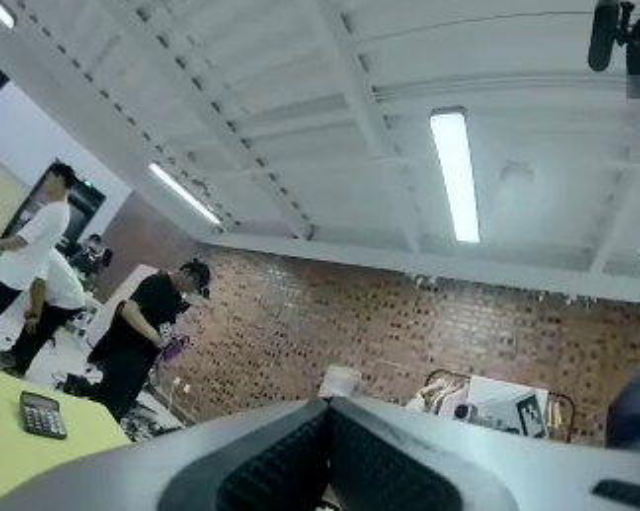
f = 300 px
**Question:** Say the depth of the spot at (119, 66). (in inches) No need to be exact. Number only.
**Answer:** 94

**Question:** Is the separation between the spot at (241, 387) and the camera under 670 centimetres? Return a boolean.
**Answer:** true

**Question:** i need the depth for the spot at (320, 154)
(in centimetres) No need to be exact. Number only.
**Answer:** 263

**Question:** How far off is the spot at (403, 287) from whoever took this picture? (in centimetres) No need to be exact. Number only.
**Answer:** 295

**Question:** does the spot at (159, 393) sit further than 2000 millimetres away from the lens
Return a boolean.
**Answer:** true

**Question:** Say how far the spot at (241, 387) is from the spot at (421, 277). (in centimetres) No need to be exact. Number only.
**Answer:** 231

